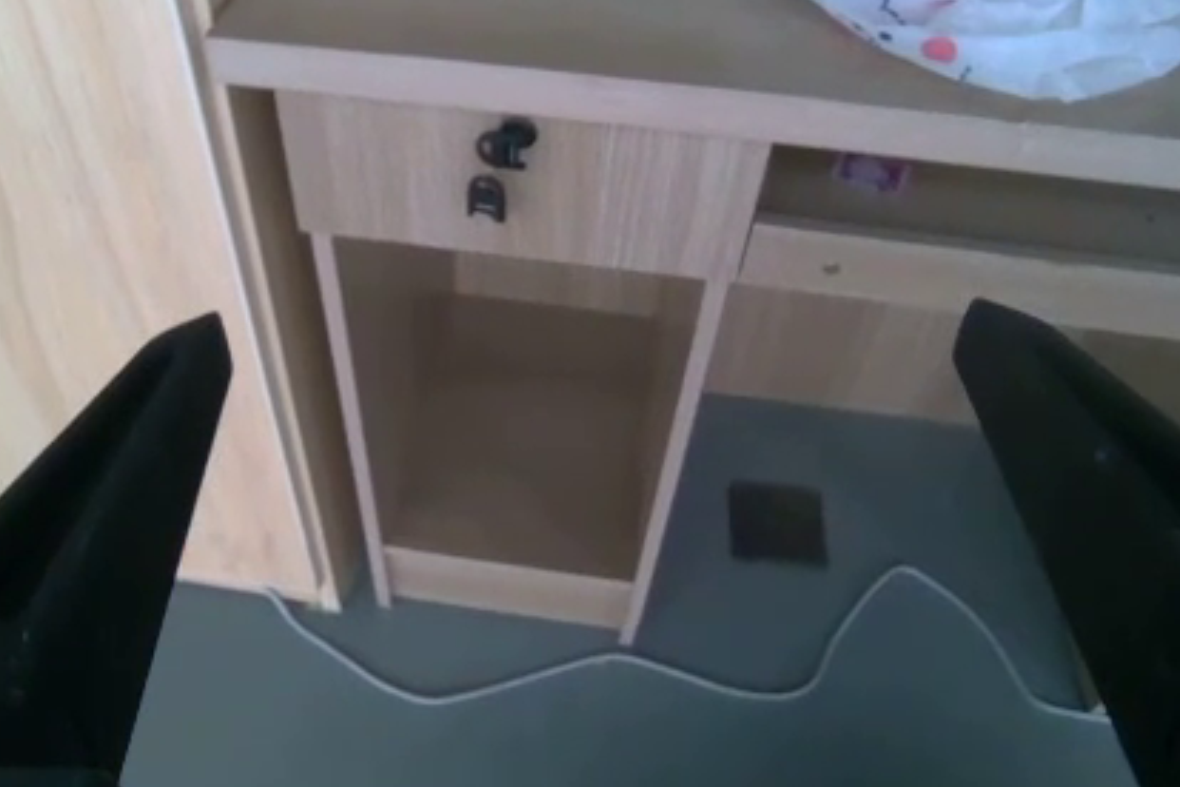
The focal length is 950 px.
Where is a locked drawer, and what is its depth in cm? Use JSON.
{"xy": [417, 175], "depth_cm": 57.7}
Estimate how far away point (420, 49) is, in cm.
51.6
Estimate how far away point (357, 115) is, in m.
0.551
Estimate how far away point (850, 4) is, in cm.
52.1
